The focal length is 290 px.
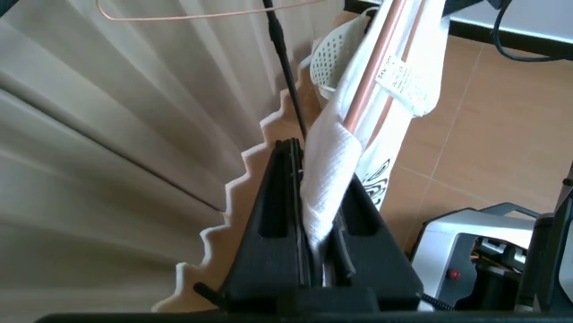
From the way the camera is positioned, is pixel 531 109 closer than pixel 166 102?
No

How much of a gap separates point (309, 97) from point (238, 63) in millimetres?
586

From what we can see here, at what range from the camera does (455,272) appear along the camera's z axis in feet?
3.055

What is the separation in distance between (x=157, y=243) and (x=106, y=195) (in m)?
0.322

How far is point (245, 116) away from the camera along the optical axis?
124.2 cm

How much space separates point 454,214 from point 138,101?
1.052 metres

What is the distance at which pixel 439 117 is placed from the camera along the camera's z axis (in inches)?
57.14

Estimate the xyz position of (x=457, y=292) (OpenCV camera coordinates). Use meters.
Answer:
(0.557, 0.417, 0.916)

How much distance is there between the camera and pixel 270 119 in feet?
4.786

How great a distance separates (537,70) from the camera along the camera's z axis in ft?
4.708

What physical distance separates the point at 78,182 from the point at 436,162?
4.550 feet

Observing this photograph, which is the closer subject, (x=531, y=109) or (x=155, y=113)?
(x=155, y=113)

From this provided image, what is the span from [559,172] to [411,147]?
22.85 inches

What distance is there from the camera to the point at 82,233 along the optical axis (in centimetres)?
77.8

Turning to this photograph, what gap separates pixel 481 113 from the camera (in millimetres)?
1408

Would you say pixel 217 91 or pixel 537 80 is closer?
pixel 217 91

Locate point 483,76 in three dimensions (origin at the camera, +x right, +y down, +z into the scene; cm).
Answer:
(104.5, -44.5, 149.7)

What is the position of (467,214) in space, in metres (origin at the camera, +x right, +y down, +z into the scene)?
(0.620, 0.177, 0.968)

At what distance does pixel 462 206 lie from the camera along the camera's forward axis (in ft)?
4.063

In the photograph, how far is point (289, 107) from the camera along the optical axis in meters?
1.508

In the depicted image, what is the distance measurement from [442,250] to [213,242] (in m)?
0.953
